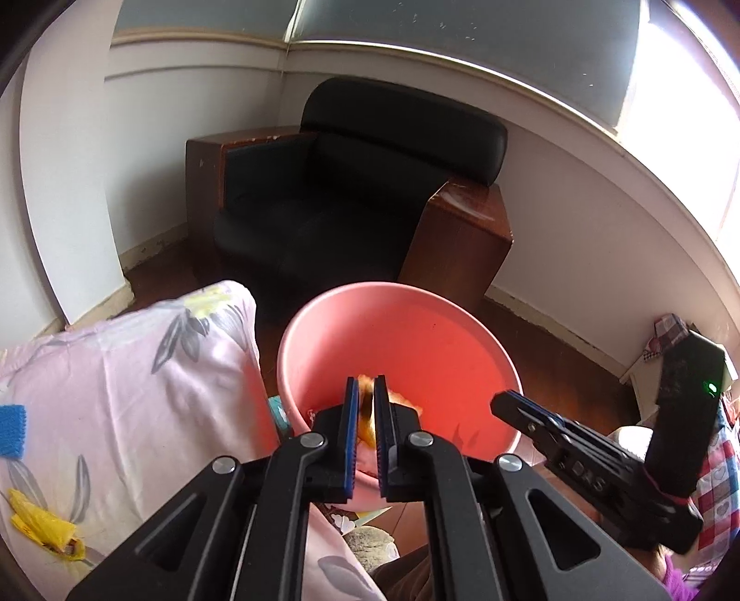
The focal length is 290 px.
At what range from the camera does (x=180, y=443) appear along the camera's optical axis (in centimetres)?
16.7

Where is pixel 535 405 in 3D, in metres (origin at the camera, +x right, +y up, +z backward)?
(0.112, -0.062, -0.161)

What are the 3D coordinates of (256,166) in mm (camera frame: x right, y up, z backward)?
(-336, 446, -732)

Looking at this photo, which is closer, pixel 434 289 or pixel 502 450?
pixel 502 450

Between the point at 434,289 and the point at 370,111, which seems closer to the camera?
the point at 434,289

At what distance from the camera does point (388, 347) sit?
34.9 centimetres

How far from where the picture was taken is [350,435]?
81 millimetres

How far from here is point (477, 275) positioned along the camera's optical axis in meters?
0.53

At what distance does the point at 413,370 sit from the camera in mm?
359

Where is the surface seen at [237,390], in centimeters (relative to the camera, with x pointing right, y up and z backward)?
(-10.5, -6.1, -20.6)

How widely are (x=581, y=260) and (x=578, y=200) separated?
0.916 feet

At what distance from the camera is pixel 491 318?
1.24 metres

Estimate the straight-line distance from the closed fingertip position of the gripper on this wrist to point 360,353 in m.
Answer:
0.22

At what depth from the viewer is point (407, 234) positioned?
830mm

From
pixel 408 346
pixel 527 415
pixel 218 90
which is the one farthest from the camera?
pixel 218 90

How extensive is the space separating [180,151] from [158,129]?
6.55 inches

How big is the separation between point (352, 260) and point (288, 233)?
0.18 m

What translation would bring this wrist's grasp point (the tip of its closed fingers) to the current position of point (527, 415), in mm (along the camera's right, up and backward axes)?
(100, -30, -21)

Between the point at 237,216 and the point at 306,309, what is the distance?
603 millimetres

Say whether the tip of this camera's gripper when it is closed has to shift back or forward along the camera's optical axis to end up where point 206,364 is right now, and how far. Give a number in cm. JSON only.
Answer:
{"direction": "forward", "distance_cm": 8.3}

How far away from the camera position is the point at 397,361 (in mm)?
360

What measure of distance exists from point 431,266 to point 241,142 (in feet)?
2.00

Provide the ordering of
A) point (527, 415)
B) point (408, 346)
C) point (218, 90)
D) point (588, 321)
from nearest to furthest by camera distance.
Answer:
point (527, 415), point (408, 346), point (218, 90), point (588, 321)

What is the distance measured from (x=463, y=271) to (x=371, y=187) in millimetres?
560

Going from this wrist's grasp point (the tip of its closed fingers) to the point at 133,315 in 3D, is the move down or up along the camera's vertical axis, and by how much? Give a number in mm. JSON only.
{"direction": "up", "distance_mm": 34}

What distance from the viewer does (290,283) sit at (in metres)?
0.67
